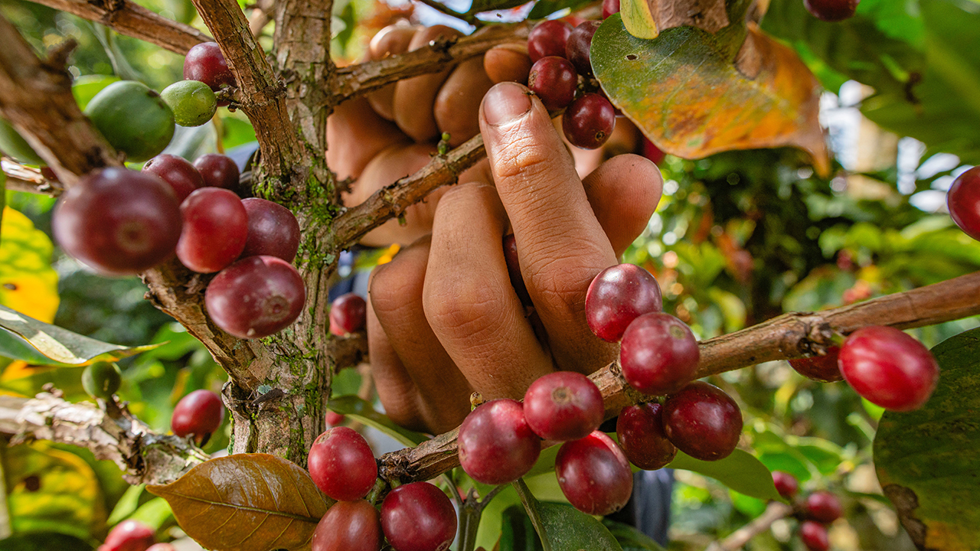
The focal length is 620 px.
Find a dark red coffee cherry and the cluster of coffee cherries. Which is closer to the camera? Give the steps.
Dark red coffee cherry: pixel (118, 222), depth ≈ 7.7 cm
Cluster of coffee cherries: pixel (359, 515), depth ≈ 11.4 cm
Compare the depths: 7.7 < 11.4
Closer to the camera: dark red coffee cherry
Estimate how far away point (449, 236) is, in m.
0.146
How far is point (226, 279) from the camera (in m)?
0.097
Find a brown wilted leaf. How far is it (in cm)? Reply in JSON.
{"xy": [247, 503], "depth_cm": 11.8}
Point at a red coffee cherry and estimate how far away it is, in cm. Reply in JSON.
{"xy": [342, 464], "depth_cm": 11.3}
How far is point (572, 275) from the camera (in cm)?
13.1
